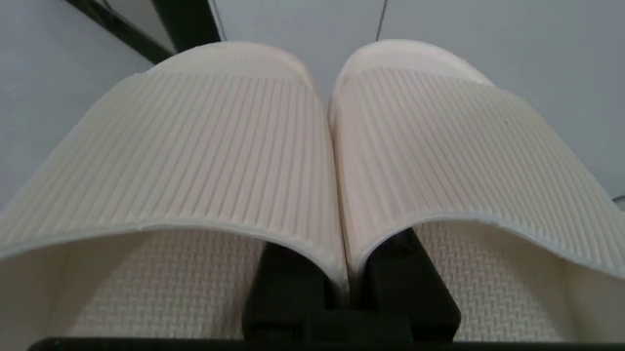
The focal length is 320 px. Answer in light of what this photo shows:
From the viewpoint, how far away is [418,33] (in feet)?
1.552

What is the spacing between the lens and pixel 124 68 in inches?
37.99

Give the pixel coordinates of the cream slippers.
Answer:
(332, 155)
